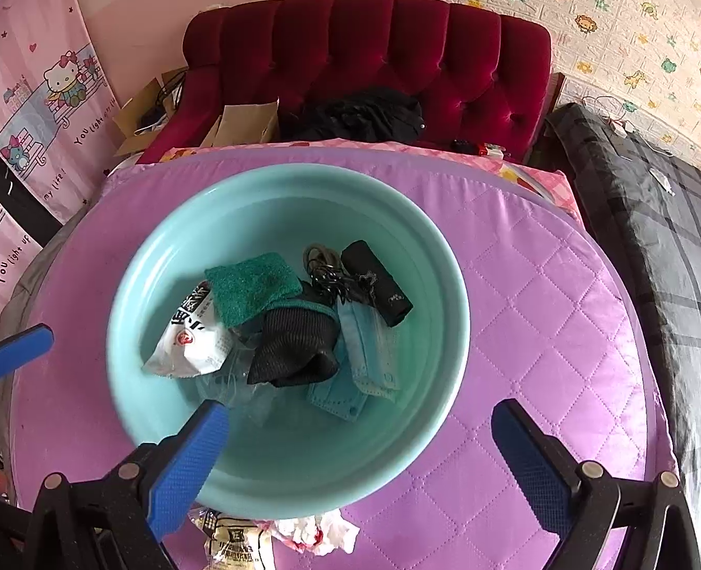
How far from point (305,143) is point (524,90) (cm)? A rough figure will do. 82 cm
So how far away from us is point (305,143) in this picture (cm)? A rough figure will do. 47 cm
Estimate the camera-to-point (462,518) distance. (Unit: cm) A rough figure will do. 20 cm
